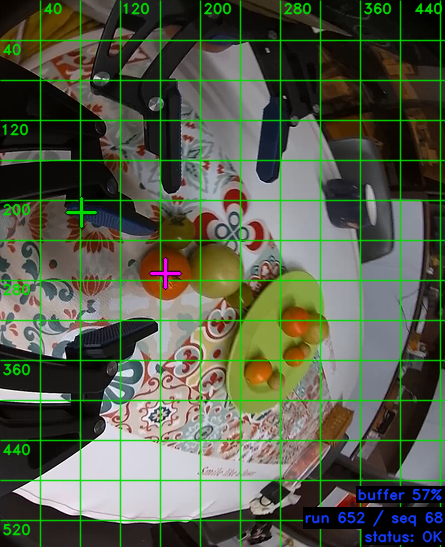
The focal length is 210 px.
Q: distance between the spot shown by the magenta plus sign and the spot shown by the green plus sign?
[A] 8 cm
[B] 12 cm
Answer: A
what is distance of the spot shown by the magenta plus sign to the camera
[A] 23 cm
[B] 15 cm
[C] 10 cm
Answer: B
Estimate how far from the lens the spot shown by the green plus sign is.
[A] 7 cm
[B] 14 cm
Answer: A
